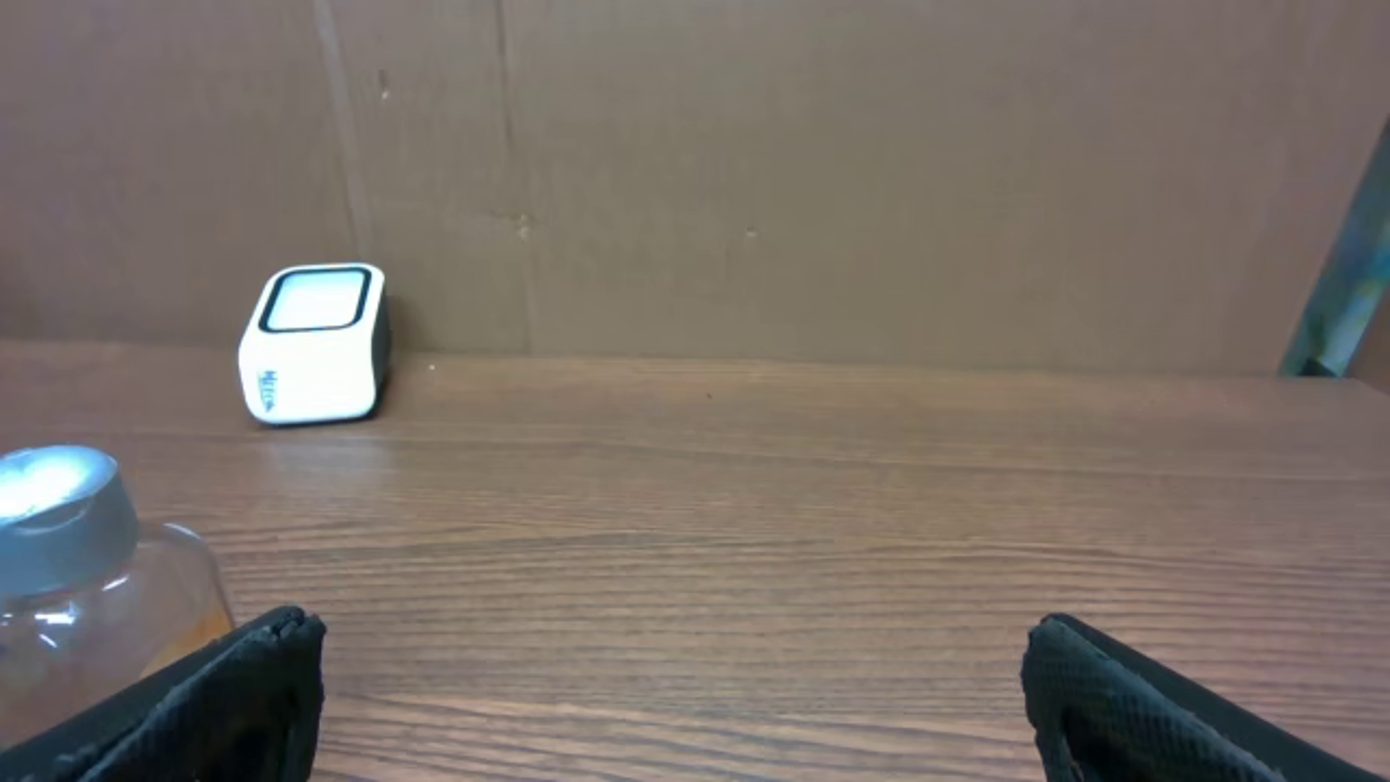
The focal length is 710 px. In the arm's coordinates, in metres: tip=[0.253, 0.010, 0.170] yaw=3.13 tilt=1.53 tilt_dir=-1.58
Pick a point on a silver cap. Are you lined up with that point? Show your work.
Silver cap: at (70, 524)
Going straight down, the gripper lands: below the image
Error right in the image: about -0.146 m
Error up in the image: about 0.062 m
Image right, in the arm's axes = (cos(yaw), sin(yaw)) = (cos(3.13), sin(3.13)) = (-1.000, 0.012)
Image up, in the arm's axes = (-sin(yaw), cos(yaw)) = (-0.012, -1.000)
Move = error right * image right + error up * image up = -0.146 * (-1.000, 0.012) + 0.062 * (-0.012, -1.000) = (0.145, -0.064) m
Target = tip + move = (0.253, 0.010) + (0.145, -0.064) = (0.398, -0.054) m
Distance to move = sqrt(0.145^2 + (-0.064)^2) = 0.158 m
Lined up (within 0.02 m)? 0.158 >= 0.02, so no
